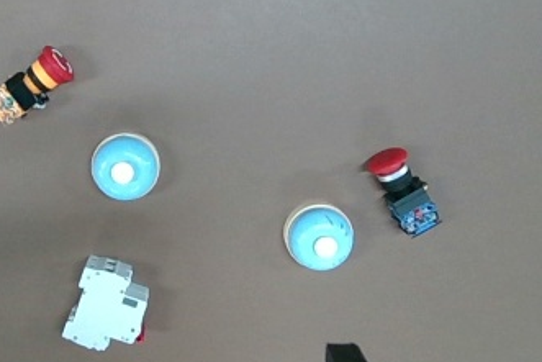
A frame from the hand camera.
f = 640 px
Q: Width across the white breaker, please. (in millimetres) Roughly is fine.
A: 59
